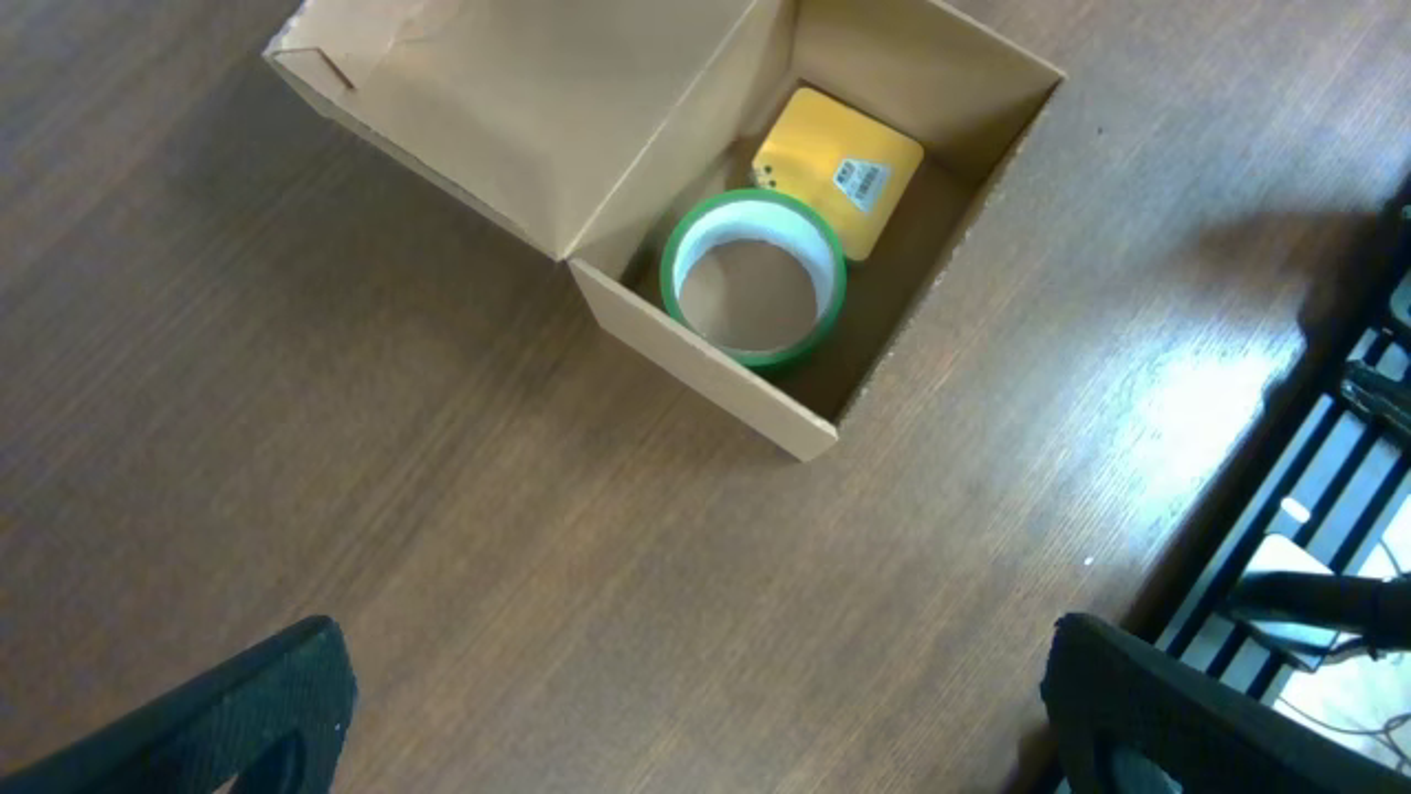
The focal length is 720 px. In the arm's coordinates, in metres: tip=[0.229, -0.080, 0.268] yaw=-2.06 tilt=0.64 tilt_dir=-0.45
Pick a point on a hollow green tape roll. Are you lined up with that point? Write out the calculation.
Hollow green tape roll: pixel (761, 217)
Going straight down, the gripper lands at: (719, 562)
Error right in the image ≈ 0.021 m
Error up in the image ≈ 0.178 m
Image right, in the arm's axes = (cos(yaw), sin(yaw)) = (cos(-2.06), sin(-2.06)) = (-0.470, -0.883)
Image up, in the arm's axes = (-sin(yaw), cos(yaw)) = (0.883, -0.470)
Move = error right × image right + error up × image up = 0.021 × (-0.470, -0.883) + 0.178 × (0.883, -0.470) = (0.147, -0.102) m
Target = tip + move = (0.229, -0.080) + (0.147, -0.102) = (0.376, -0.182) m
Length of the move = √(0.147² + (-0.102)²) = 0.179 m
Lined up (within 0.02 m)? 0.179 ≥ 0.02, so no
